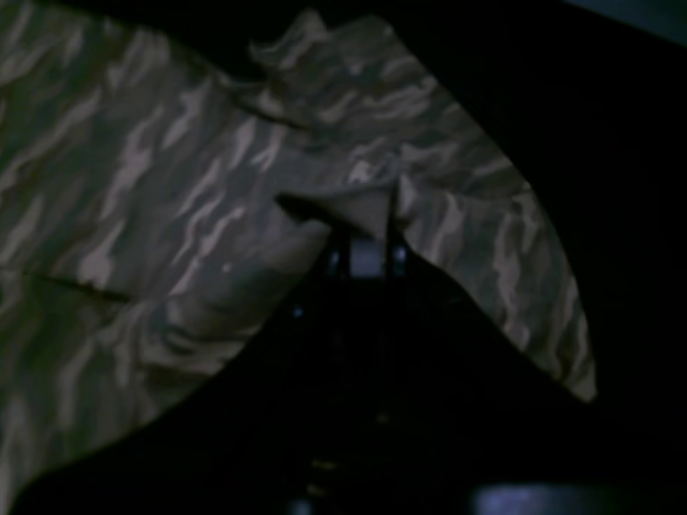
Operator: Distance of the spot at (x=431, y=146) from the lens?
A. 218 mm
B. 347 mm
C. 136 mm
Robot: B.
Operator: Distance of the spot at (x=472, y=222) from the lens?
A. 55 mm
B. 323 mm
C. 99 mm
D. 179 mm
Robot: B.
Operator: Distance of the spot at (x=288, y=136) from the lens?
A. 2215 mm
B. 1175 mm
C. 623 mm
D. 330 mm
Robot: D.
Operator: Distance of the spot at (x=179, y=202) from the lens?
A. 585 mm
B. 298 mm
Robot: B.
